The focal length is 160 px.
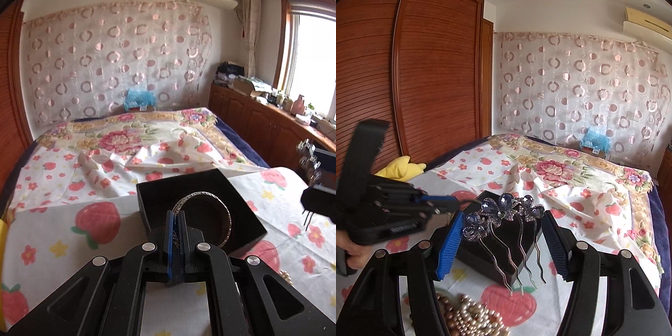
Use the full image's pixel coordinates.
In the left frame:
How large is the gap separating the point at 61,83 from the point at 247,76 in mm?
2233

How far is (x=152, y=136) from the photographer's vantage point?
100.2 centimetres

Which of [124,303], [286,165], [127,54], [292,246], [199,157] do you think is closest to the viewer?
[124,303]

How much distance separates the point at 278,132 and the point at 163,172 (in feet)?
3.736

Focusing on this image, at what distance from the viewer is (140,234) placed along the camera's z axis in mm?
206

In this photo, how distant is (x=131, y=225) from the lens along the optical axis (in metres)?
0.215

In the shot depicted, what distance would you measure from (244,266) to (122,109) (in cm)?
202.5

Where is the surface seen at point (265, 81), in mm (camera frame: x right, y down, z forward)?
(1185, -1100, 1484)

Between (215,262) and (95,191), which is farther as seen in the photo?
(95,191)

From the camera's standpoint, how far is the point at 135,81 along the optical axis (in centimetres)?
167.7

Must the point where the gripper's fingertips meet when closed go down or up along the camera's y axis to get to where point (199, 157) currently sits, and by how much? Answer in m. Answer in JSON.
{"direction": "up", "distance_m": 0.092}

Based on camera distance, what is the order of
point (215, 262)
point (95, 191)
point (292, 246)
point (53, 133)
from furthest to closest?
point (53, 133), point (95, 191), point (292, 246), point (215, 262)

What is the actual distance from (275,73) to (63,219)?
215.6 cm

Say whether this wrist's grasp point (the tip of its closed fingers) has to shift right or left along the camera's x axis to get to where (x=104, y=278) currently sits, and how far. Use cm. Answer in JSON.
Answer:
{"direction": "left", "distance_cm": 3.5}

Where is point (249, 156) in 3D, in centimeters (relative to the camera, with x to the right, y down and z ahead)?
(50.6, -7.5, 89.4)

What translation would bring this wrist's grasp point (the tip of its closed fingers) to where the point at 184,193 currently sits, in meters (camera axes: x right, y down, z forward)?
(0.019, -0.004, 0.103)

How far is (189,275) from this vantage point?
6.1 centimetres

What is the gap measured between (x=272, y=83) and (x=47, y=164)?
2245mm

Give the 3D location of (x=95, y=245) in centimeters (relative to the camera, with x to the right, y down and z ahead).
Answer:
(-10.1, 10.5, 18.4)

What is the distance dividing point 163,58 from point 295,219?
6.454ft

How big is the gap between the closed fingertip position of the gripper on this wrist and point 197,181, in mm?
110

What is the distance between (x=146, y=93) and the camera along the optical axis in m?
1.772

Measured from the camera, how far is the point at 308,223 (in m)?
0.210

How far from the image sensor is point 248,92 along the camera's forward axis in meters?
1.384

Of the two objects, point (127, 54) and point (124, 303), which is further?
point (127, 54)

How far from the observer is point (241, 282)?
5.6cm

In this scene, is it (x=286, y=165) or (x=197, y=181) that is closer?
(x=197, y=181)
